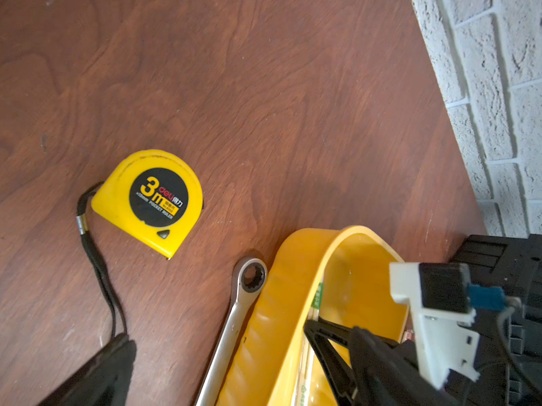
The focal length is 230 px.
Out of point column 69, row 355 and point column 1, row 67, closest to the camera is point column 1, row 67.
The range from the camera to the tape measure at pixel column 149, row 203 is 13.0 cm.
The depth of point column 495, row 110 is 46.3 cm.
